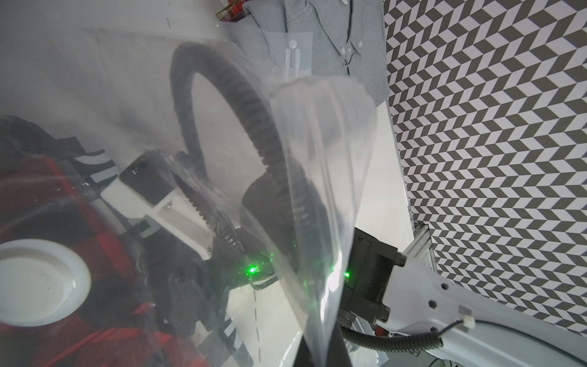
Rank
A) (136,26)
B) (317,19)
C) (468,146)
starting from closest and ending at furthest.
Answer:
1. (136,26)
2. (317,19)
3. (468,146)

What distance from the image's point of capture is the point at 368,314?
16.2 centimetres

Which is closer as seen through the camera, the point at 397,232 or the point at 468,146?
the point at 468,146

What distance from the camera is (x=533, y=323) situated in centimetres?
13.9

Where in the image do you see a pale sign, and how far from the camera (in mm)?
[292,59], 293 mm

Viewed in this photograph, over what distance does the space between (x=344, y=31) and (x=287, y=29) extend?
0.15 m

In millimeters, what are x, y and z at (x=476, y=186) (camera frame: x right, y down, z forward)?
(450, -2, 519)

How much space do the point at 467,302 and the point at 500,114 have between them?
455mm

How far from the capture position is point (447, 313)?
149 mm

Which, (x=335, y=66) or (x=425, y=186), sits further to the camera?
(x=425, y=186)

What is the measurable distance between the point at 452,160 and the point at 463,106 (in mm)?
126

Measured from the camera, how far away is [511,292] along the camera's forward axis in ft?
1.89

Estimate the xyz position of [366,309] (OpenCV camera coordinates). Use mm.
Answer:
(54, 91, 164)

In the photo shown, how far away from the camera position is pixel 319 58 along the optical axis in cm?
33.6

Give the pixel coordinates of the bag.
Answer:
[320, 159]

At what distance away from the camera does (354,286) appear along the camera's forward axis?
0.17 meters

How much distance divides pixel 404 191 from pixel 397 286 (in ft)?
1.81

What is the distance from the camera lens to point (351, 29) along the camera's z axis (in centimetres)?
39.8

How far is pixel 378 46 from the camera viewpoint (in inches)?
19.03
